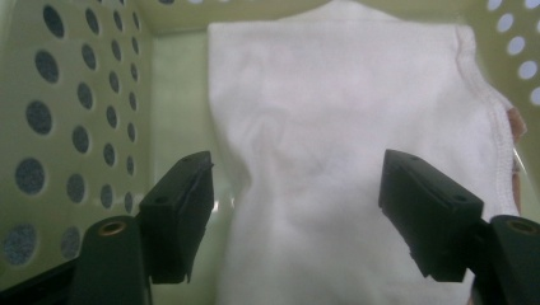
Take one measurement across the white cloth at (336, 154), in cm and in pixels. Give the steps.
True span ≈ 12.8 cm
Opposite edges: (226, 159), (512, 148)
Span in the image = sqrt((512 - 226)^2 + (159 - 148)^2) = 286 px
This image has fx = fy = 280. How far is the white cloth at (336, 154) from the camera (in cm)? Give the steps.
Depth = focal length * true span / span in the image = 280 * 12.8 / 286 = 12.5 cm
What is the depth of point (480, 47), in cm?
16.1
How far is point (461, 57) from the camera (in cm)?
14.3
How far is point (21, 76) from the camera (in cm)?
6.4
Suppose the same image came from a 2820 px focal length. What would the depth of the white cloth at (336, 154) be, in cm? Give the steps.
Depth = focal length * true span / span in the image = 2820 * 12.8 / 286 = 126.2 cm
